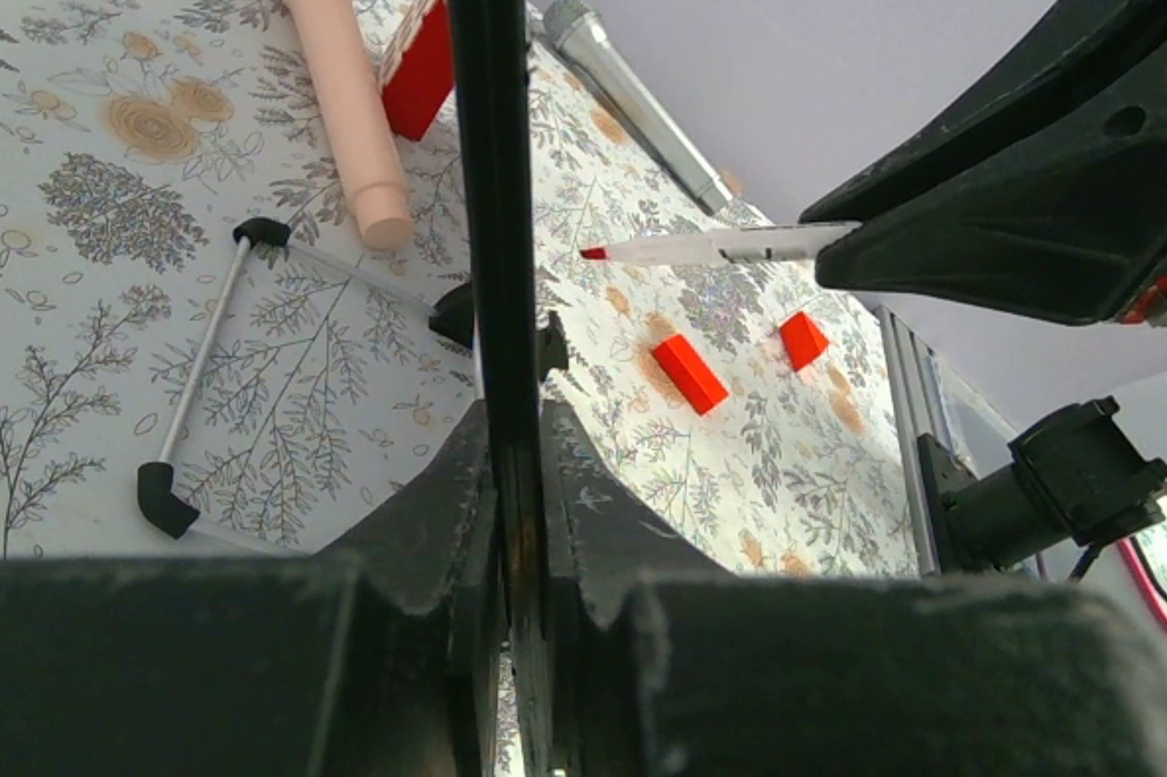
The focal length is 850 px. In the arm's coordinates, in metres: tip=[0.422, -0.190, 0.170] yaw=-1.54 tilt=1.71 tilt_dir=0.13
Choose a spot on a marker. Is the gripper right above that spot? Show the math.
Marker: pixel (752, 244)
Going straight down, the gripper lands at: (196, 738)
Offset right in the image ~ 0.064 m
Offset up in the image ~ 0.086 m
Image right, in the arm's axes = (cos(yaw), sin(yaw)) = (cos(-1.54), sin(-1.54)) = (0.031, -1.000)
Image up, in the arm's axes = (-sin(yaw), cos(yaw)) = (1.000, 0.031)
Move = offset right * image right + offset up * image up = 0.064 * (0.031, -1.000) + 0.086 * (1.000, 0.031) = (0.088, -0.061) m
Target = tip + move = (0.422, -0.190) + (0.088, -0.061) = (0.510, -0.251) m
Length of the move = sqrt(0.088**2 + (-0.061)**2) = 0.107 m
Lined up (within 0.02 m)? 0.107 >= 0.02, so no
